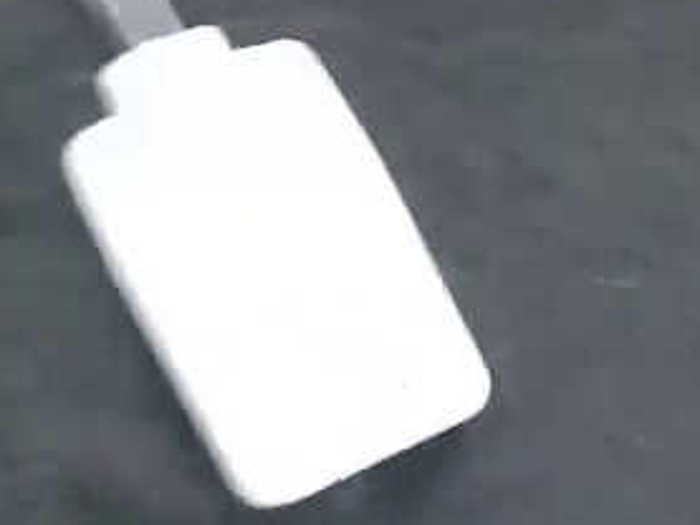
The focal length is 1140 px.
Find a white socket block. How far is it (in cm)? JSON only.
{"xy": [274, 261], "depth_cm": 13.9}
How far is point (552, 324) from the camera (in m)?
0.149
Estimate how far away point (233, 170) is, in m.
0.140
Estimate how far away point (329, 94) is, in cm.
14.3
